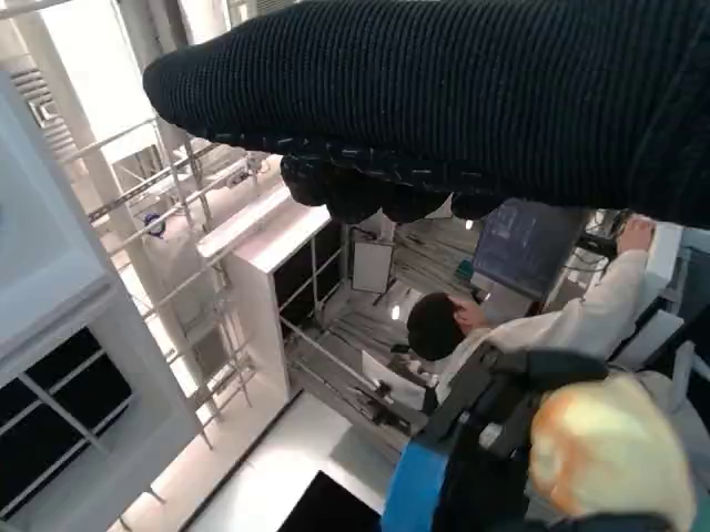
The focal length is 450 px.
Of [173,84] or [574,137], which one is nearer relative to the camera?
[574,137]

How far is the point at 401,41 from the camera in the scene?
0.230 feet

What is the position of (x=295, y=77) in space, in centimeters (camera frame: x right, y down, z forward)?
(-1.0, -3.3, 7.7)

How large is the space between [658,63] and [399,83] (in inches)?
1.36

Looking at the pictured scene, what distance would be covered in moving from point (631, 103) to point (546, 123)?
0.01 metres

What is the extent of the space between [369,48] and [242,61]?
25 mm

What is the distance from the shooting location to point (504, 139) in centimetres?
6.9

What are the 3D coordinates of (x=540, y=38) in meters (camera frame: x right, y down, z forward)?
(0.026, -0.032, 0.062)

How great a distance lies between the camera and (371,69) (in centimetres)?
7.2

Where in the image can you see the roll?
[611, 459]

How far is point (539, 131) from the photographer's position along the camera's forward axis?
0.215 feet

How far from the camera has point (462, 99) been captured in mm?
69

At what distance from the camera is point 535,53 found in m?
0.06

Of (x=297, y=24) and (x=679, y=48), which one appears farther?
(x=297, y=24)

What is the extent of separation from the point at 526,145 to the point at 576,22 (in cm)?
1.7

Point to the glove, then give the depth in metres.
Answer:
(444, 100), 0.070 metres

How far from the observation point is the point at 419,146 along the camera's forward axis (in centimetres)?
7.5

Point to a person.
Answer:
(534, 323)

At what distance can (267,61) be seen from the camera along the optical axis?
7.9 centimetres
